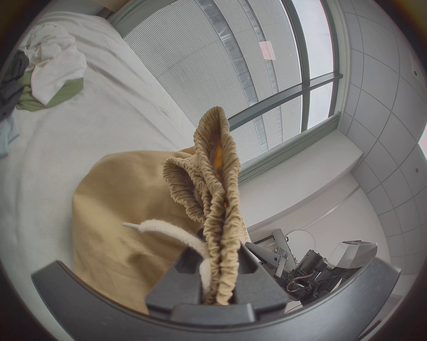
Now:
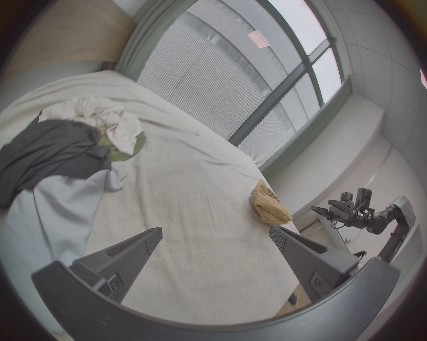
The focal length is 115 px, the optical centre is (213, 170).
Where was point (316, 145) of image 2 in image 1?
[284, 167]
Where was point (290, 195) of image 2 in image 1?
[248, 209]
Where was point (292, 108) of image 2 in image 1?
[271, 125]
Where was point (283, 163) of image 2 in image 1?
[248, 176]
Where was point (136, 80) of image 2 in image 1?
[123, 37]
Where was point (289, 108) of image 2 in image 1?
[269, 124]
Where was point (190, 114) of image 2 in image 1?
[167, 94]
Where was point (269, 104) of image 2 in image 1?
[253, 114]
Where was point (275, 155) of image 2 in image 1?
[242, 165]
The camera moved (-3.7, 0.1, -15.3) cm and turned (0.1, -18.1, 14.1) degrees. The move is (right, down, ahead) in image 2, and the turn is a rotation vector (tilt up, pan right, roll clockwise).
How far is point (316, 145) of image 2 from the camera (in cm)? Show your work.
Match in image 1: (284, 167)
Lens distortion: too large to triangulate
Depth ~ 153.1 cm
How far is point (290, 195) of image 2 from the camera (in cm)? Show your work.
Match in image 1: (248, 209)
Lens distortion: too large to triangulate
Depth ~ 169.6 cm
